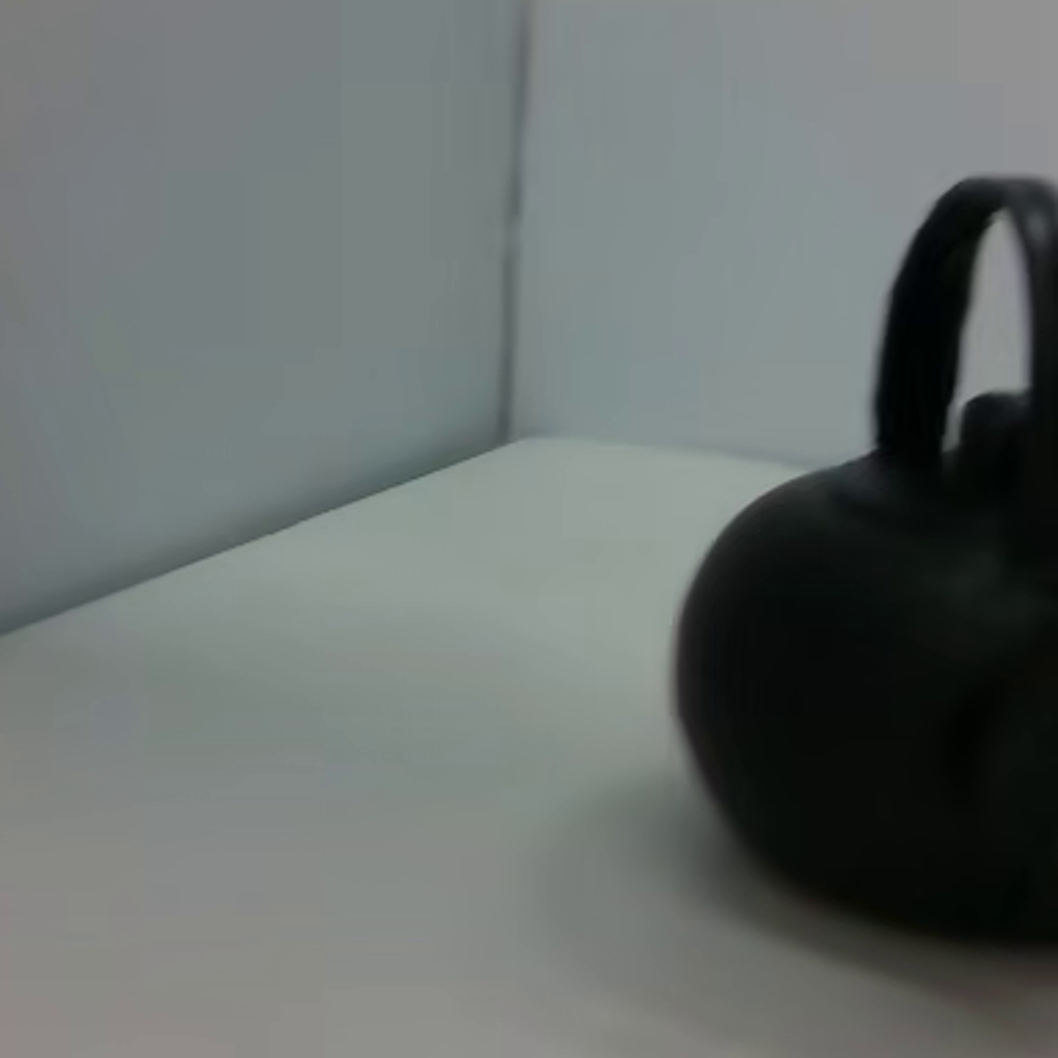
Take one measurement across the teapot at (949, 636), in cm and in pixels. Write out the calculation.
Actual size ≈ 16.3 cm
Endpoints: (949, 191), (949, 935)
Size in the image = 935 - 191 = 744 px
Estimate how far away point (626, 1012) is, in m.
0.33
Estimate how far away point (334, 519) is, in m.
0.70
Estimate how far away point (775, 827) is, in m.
0.36
